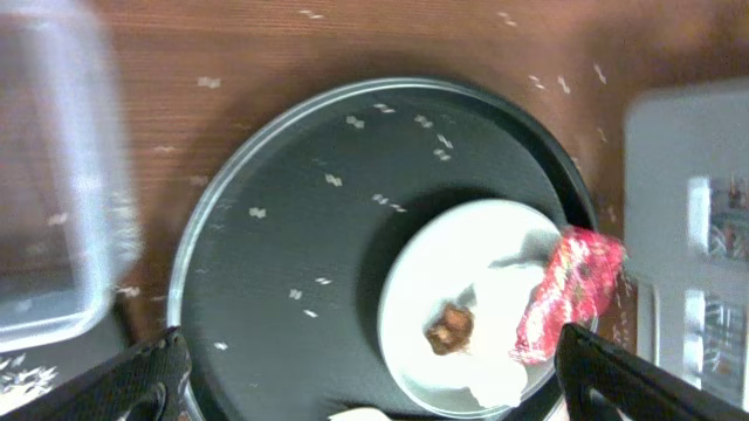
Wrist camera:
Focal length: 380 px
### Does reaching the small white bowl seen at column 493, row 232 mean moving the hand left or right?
right

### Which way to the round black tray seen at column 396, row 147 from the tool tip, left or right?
right

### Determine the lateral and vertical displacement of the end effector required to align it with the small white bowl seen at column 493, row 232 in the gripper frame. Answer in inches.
4.0 to the right, 3.5 down

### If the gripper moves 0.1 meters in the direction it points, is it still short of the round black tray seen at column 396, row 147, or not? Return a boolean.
True

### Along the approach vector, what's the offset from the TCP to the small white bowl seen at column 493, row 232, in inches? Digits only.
8.5

